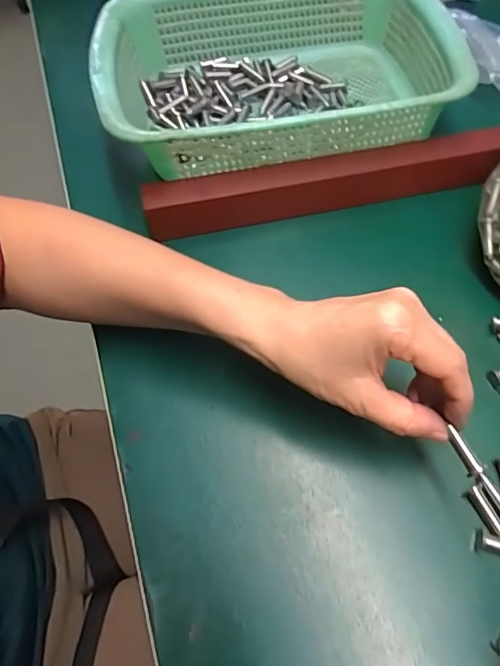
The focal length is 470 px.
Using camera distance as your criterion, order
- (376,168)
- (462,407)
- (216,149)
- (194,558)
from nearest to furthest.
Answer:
(462,407), (194,558), (376,168), (216,149)

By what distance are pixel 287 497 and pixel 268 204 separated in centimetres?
21.7

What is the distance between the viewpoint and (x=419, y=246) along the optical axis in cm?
37.3

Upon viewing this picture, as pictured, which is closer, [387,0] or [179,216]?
[179,216]

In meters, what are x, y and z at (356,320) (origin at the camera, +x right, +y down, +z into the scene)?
(0.054, -0.007, 0.220)

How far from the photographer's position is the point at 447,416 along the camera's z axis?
22.8 cm

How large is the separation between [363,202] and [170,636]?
324mm

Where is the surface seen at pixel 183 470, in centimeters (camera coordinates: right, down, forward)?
(-3.5, 8.1, 29.8)

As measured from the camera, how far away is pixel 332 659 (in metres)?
0.243

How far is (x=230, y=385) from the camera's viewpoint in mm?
320

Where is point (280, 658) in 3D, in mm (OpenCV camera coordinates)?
(19, 162, 247)

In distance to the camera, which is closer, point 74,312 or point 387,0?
point 74,312

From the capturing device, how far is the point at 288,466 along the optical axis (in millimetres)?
291

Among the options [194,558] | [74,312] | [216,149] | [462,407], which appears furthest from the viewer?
[216,149]

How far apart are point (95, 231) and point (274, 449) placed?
17.3 centimetres

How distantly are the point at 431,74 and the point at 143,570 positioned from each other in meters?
0.451

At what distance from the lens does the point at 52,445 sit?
0.495 m

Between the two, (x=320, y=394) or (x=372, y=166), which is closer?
(x=320, y=394)

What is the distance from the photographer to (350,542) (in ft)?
0.872

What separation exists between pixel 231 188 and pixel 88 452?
0.298 meters

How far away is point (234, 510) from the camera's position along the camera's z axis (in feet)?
0.926

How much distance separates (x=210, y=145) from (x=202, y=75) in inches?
4.05

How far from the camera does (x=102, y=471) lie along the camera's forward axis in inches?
19.48
